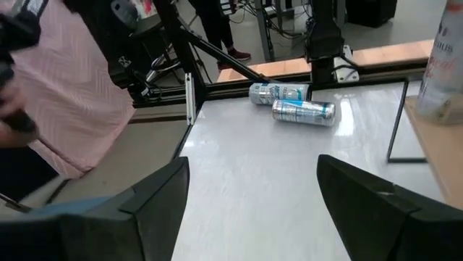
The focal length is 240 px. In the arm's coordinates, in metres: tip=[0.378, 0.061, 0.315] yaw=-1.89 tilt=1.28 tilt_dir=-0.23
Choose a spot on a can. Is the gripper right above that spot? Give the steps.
Can: pixel (311, 112)
Where the gripper would land: below the picture
Offset right in the picture ~ 0.108 m
Offset up in the picture ~ 0.356 m
Picture right, in the arm's axes = (cos(yaw), sin(yaw)) = (cos(-1.89), sin(-1.89)) = (-0.314, -0.949)
Picture up, in the arm's axes = (-sin(yaw), cos(yaw)) = (0.949, -0.314)
Move = offset right * picture right + offset up * picture up = 0.108 * (-0.314, -0.949) + 0.356 * (0.949, -0.314) = (0.304, -0.214) m
Goal = tip + move = (0.378, 0.061) + (0.304, -0.214) = (0.682, -0.153) m
Length of the move = sqrt(0.304**2 + (-0.214)**2) = 0.372 m
Lined up (within 0.02 m)? 0.372 >= 0.02, so no
